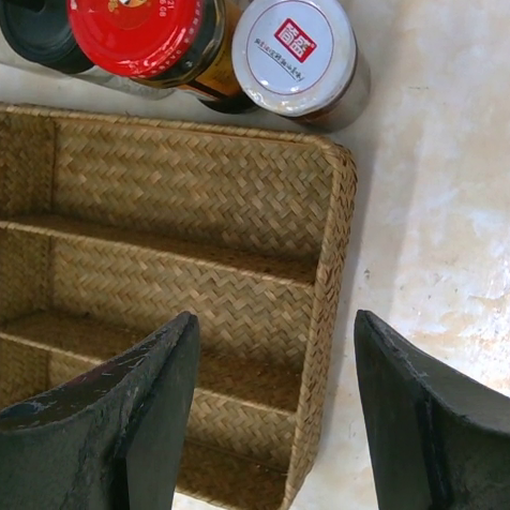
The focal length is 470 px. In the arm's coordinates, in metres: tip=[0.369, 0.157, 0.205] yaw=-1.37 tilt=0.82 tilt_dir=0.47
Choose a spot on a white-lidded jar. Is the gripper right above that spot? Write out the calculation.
White-lidded jar: at (293, 39)
Going straight down, the gripper lands at: (352, 262)
Offset right in the picture ≈ -0.018 m
Offset up in the picture ≈ 0.119 m
Picture right, in the arm's axes = (cos(yaw), sin(yaw)) = (cos(-1.37), sin(-1.37)) = (0.199, -0.980)
Picture up, in the arm's axes = (-sin(yaw), cos(yaw)) = (0.980, 0.199)
Move = offset right * picture right + offset up * picture up = -0.018 * (0.199, -0.980) + 0.119 * (0.980, 0.199) = (0.113, 0.041) m
Goal = tip + move = (0.369, 0.157) + (0.113, 0.041) = (0.482, 0.198) m
Distance to move = sqrt(0.113^2 + 0.041^2) = 0.120 m
Lined up (within 0.02 m)? 0.120 >= 0.02, so no
